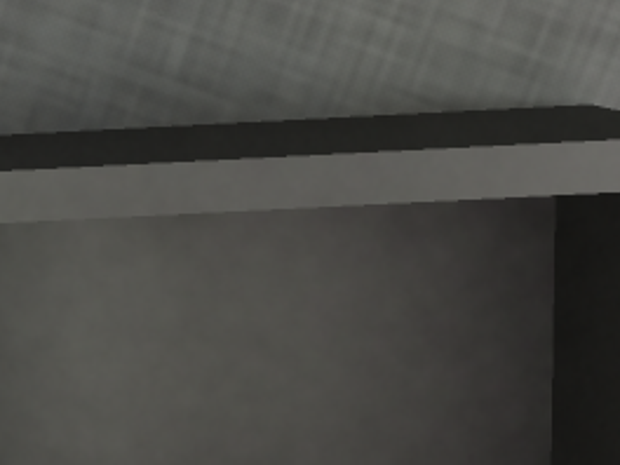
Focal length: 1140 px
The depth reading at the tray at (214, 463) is 19 centimetres.
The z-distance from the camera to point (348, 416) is 19 centimetres.
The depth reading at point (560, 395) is 19 centimetres.
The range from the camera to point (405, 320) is 19 centimetres.
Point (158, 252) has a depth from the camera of 19 centimetres.
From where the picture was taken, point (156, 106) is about 18 centimetres away.
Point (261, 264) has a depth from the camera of 19 centimetres.
